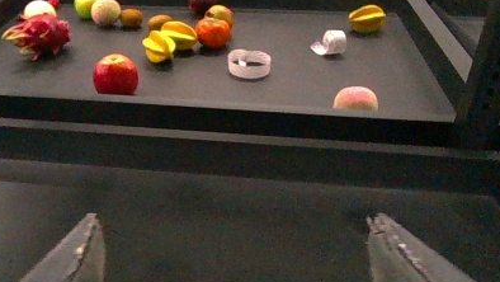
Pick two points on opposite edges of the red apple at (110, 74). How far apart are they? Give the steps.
Actual size ≈ 9.5 cm
Edges: (93, 74), (138, 74)
Size in pixels = 138 - 93 = 45 px
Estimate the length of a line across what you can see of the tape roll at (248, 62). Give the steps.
Actual size ≈ 9.8 cm
Edges: (227, 64), (270, 64)
Size in pixels = 270 - 227 = 43 px
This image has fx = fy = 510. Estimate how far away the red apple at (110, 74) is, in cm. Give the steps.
Depth = focal length * actual size / size in pixels = 510 * 9.5 / 45 = 107.7 cm
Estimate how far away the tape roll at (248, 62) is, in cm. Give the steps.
Depth = focal length * actual size / size in pixels = 510 * 9.8 / 43 = 116.2 cm
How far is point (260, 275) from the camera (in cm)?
65.0
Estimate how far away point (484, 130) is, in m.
0.77
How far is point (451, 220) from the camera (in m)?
0.72
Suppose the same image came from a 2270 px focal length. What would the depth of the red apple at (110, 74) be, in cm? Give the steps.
Depth = focal length * actual size / size in pixels = 2270 * 9.5 / 45 = 479.2 cm
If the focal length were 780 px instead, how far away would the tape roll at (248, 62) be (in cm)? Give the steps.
Depth = focal length * actual size / size in pixels = 780 * 9.8 / 43 = 177.8 cm
